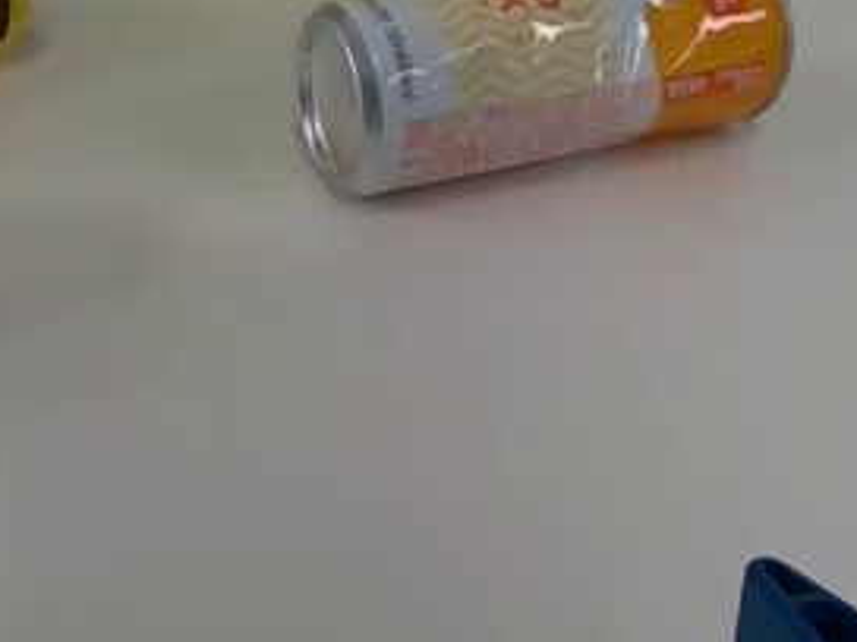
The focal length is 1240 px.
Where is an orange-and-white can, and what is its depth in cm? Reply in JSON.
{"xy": [395, 92], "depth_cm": 30.8}
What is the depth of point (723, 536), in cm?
25.0
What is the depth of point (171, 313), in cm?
30.1
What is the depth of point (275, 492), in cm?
25.5
